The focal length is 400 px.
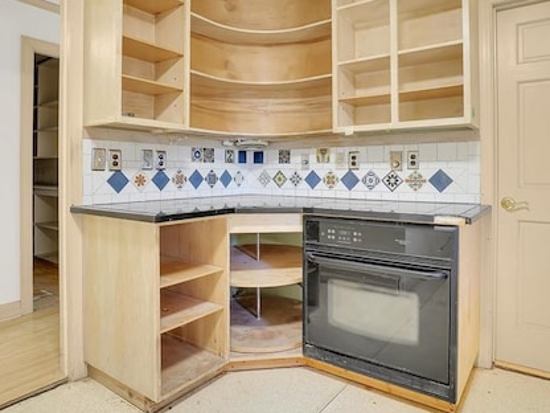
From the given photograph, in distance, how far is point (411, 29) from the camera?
2.29 meters

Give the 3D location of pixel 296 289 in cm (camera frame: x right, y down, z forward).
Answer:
(16, 60, 291)

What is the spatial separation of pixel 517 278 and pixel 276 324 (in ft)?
4.51

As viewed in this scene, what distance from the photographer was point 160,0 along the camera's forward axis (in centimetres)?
214

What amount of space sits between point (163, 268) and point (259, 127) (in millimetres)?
1244

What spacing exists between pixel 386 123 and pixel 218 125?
116cm

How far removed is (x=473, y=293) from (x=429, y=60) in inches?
50.1

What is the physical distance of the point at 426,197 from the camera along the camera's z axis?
2345mm

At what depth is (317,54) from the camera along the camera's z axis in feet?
8.75

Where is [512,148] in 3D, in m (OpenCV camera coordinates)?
(1.26, -0.31, 2.11)

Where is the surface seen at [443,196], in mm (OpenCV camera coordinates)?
(968, -60, 2290)

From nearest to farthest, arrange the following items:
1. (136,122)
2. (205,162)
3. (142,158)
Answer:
(136,122)
(142,158)
(205,162)

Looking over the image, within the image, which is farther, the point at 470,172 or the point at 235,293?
the point at 235,293

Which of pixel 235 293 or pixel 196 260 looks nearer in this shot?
pixel 196 260

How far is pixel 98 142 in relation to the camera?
2131 millimetres

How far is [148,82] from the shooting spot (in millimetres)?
2062

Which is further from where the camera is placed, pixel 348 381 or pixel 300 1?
pixel 300 1

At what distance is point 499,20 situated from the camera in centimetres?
211

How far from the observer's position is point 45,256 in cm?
460

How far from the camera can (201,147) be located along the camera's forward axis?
9.03 feet

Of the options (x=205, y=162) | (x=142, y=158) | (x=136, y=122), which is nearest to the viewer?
(x=136, y=122)

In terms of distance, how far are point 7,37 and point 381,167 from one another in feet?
9.18

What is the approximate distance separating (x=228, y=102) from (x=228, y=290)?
1362 mm
